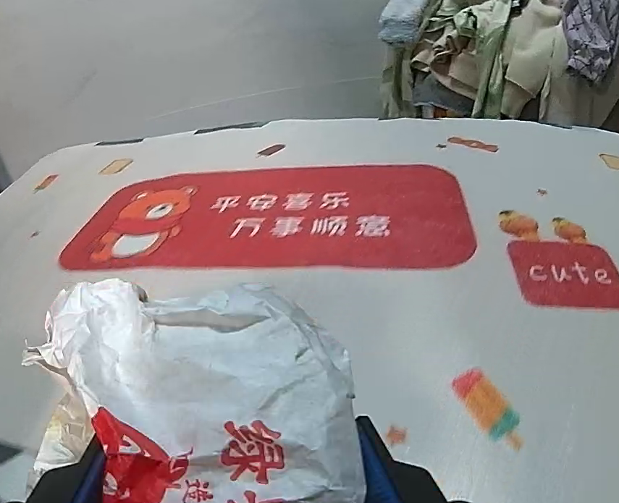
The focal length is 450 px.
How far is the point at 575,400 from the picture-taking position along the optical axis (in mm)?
206

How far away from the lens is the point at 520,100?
0.700 m

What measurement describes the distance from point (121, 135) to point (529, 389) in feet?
4.175

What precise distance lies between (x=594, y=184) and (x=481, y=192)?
14.2 cm

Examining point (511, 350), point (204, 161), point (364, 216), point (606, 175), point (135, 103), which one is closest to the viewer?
point (511, 350)

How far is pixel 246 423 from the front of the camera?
0.093m

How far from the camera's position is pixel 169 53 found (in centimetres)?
111.1

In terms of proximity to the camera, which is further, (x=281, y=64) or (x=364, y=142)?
(x=281, y=64)

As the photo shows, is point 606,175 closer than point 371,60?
Yes

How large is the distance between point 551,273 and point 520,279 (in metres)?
0.028

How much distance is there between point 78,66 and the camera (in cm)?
107.5

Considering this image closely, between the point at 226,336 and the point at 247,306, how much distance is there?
0.039ft

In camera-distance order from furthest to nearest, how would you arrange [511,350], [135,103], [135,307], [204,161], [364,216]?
[135,103], [204,161], [364,216], [511,350], [135,307]

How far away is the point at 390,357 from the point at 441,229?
14.2cm

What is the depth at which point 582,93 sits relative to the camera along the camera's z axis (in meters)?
0.654

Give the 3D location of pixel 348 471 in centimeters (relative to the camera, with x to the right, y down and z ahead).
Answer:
(1.0, 4.9, 9.2)

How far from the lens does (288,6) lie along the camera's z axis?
3.543 ft

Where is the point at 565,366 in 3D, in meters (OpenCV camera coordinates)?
(0.154, 0.060, 0.226)

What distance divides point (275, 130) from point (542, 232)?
0.375 metres

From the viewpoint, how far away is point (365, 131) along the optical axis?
1.800 feet

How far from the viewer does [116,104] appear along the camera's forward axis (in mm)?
1161

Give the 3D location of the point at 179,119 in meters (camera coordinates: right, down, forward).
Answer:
(-0.360, -0.391, 1.218)

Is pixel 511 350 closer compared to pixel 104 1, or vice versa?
pixel 511 350
